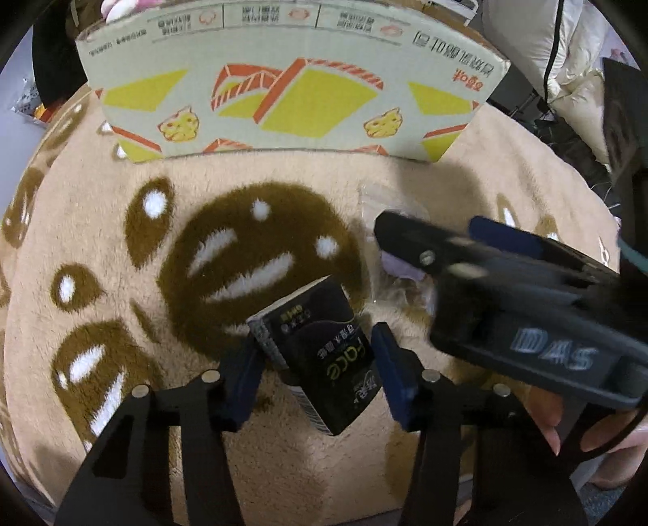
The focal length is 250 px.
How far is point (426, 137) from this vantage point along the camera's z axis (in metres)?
0.148

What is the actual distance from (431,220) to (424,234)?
89 millimetres

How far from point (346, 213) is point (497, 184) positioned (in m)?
0.177

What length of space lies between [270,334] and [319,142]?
123 mm

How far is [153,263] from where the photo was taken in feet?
0.400

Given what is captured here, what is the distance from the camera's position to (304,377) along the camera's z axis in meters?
0.093

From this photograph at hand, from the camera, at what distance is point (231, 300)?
0.128 m

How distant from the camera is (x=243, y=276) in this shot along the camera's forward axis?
0.434 feet

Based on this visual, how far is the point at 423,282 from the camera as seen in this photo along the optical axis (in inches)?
5.93

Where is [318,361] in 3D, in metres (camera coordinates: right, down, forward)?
(-0.001, 0.041, 0.098)

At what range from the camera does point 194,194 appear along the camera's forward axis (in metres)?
0.137

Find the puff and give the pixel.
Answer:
(399,267)

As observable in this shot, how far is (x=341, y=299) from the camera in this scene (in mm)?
114

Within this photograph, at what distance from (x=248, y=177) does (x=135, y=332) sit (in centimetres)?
11.7

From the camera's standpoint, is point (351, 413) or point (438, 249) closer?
point (438, 249)

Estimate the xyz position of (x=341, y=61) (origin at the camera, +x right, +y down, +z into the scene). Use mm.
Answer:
(10, -98, 92)

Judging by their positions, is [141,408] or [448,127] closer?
[141,408]

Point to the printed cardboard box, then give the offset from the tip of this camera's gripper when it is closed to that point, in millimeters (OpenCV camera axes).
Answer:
(292, 89), offset (-15, -126, -23)

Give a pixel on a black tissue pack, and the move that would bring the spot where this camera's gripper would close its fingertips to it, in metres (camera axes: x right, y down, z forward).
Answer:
(320, 352), offset (0.000, 0.002, -0.031)

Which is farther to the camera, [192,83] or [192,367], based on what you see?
[192,367]
